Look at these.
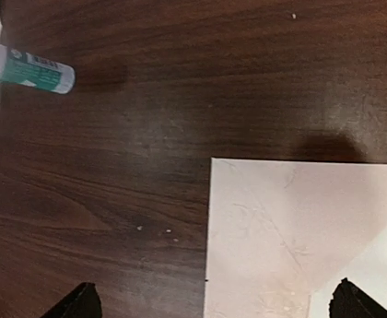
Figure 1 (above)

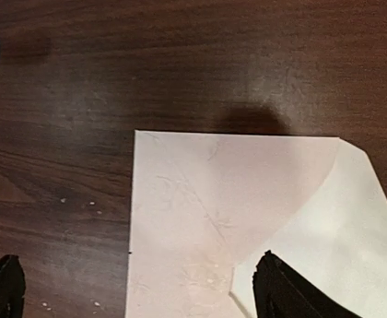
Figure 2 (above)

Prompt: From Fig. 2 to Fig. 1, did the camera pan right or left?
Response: left

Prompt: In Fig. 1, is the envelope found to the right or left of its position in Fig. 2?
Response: right

